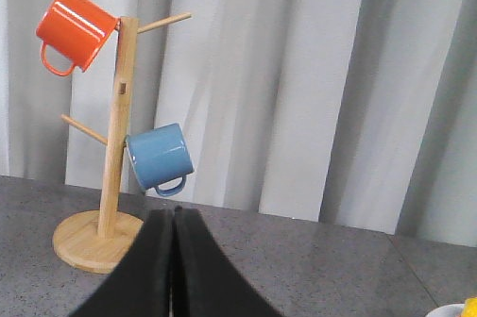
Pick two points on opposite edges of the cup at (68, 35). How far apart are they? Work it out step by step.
True size ≈ 6.9 cm
Opposite edges: (42, 18), (96, 53)
Size in the image = √((96 − 42)² + (53 − 18)²) = 64 px
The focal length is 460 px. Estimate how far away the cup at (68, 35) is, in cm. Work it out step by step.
Distance = focal length × true size ÷ size in the image = 460 × 6.9 ÷ 64 = 49.6 cm
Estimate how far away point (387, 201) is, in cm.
71.1
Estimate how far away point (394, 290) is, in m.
0.59
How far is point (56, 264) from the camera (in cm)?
54.1
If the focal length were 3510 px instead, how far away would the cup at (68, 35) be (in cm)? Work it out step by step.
Distance = focal length × true size ÷ size in the image = 3510 × 6.9 ÷ 64 = 378.4 cm
